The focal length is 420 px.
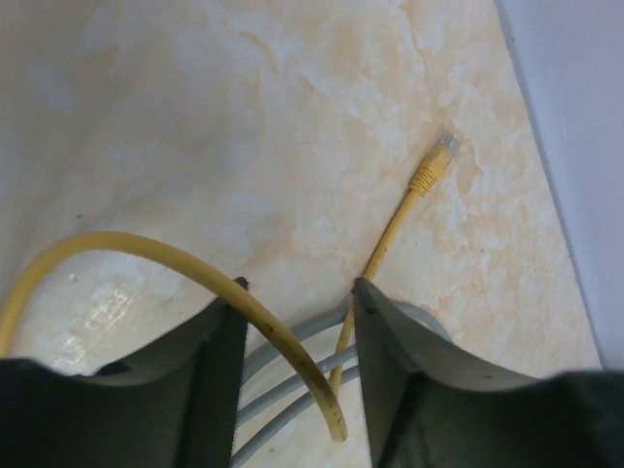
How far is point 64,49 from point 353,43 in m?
0.13

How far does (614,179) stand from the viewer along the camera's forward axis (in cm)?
38.1

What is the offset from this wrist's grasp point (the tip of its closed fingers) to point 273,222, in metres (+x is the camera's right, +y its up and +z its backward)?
(-0.015, 0.025, -0.058)

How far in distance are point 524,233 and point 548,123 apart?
97 mm

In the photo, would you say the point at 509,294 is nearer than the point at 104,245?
No

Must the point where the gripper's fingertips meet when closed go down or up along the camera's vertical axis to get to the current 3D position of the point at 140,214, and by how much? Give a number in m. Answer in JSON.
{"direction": "up", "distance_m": 0.027}

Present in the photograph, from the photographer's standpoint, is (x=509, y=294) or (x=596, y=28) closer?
(x=596, y=28)

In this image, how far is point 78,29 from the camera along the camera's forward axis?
0.453 ft

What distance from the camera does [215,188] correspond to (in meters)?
0.18

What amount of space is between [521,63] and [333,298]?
23.7cm

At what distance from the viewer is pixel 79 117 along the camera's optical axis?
14.5 centimetres

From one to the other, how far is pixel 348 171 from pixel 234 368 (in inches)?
5.87

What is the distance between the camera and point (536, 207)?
15.12 inches

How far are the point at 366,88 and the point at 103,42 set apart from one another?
0.13 m

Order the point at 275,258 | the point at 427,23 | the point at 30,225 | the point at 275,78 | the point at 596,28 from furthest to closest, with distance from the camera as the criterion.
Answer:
the point at 596,28
the point at 427,23
the point at 275,258
the point at 275,78
the point at 30,225

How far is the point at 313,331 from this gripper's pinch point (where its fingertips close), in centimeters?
10.2

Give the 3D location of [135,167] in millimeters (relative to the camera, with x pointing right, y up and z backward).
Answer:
(-69, 26, -161)

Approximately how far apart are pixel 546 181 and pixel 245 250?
1.007 ft

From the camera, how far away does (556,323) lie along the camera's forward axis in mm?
492

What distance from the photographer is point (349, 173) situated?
0.757 feet

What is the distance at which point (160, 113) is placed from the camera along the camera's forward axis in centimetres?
16.1

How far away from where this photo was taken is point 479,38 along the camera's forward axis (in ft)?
0.89

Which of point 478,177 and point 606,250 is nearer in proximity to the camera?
point 478,177

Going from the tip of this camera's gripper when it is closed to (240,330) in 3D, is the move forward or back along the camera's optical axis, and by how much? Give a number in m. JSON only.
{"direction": "back", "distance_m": 0.035}

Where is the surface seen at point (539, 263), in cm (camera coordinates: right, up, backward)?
(22.4, -2.9, -42.0)

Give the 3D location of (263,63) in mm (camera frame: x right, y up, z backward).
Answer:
(-21, 74, -183)

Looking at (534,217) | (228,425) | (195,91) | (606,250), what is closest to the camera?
(228,425)
